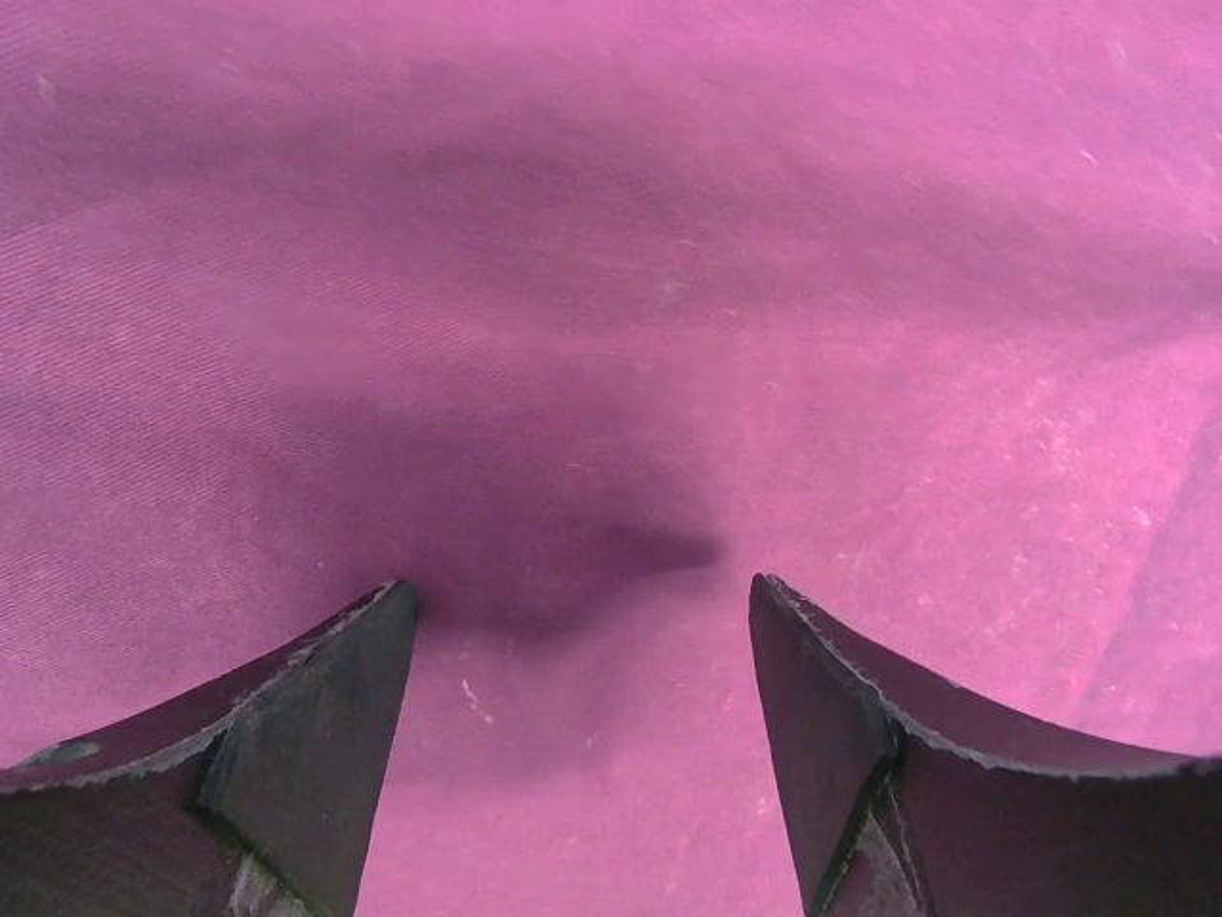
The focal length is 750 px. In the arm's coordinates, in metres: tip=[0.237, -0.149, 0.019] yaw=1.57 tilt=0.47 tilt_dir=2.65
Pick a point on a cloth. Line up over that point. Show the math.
Cloth: at (569, 316)
Spot straight below the gripper: (574, 564)
Gap right in the picture ≈ 0.000 m
Gap up in the picture ≈ 0.052 m
Picture right, in the arm's axes = (cos(yaw), sin(yaw)) = (cos(1.57), sin(1.57)) = (0.001, 1.000)
Picture up, in the arm's axes = (-sin(yaw), cos(yaw)) = (-1.000, 0.001)
Move = gap right · picture right + gap up · picture up = 0.000 · (0.001, 1.000) + 0.052 · (-1.000, 0.001) = (-0.052, 0.000) m
Target = tip + move = (0.237, -0.149) + (-0.052, 0.000) = (0.185, -0.149) m
Distance to move = √((-0.052)² + 0.000²) = 0.052 m
Lined up already (within 0.02 m)? 0.052 ≥ 0.02, so no
